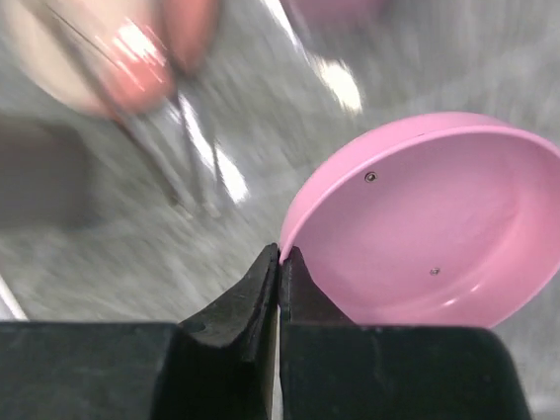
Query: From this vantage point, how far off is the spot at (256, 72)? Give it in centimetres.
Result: 32.9
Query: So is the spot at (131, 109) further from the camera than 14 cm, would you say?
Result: Yes.
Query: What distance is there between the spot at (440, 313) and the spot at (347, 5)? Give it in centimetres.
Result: 24.5
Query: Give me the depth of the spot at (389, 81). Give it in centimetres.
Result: 30.2
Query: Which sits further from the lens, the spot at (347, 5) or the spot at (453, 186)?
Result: spot at (347, 5)
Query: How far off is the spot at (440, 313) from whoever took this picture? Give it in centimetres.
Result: 17.5
